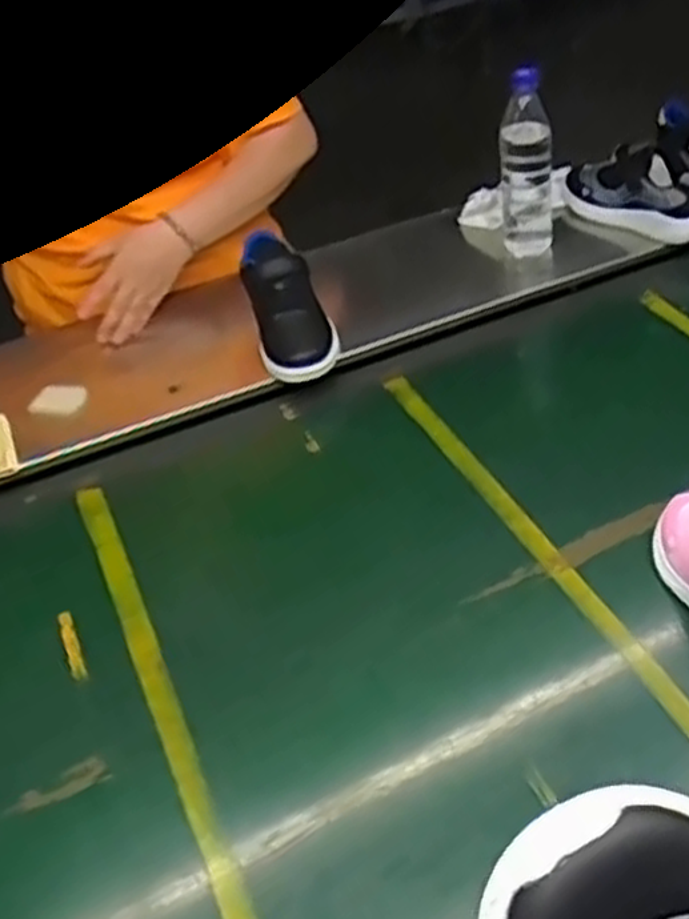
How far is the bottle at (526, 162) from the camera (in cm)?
119.4
